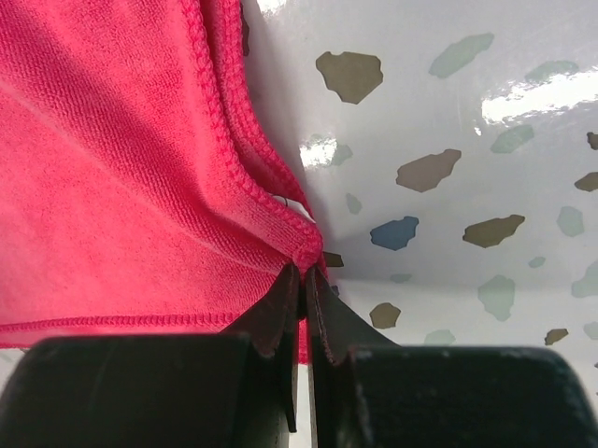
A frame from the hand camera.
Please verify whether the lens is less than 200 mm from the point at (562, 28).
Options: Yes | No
Yes
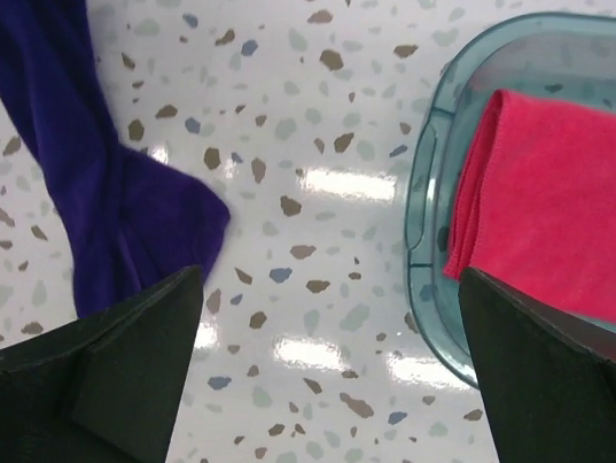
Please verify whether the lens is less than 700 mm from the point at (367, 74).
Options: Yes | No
Yes
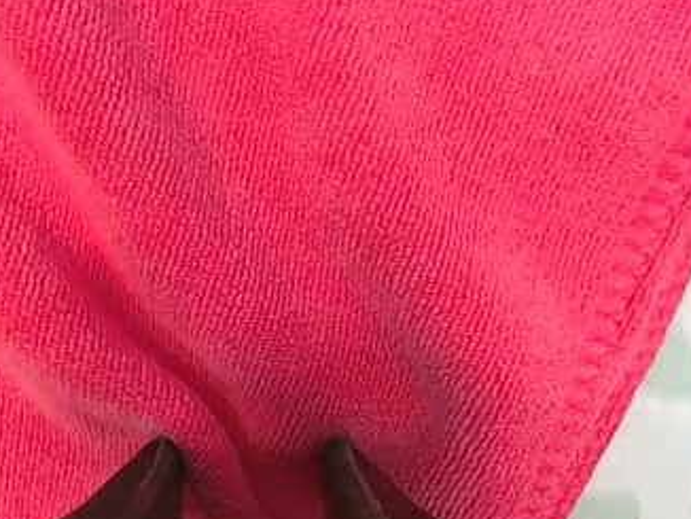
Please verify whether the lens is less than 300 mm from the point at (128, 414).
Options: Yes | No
Yes
